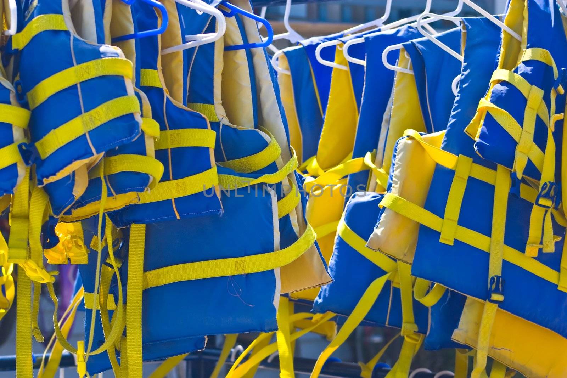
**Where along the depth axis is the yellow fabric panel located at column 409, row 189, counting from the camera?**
~189.3 cm

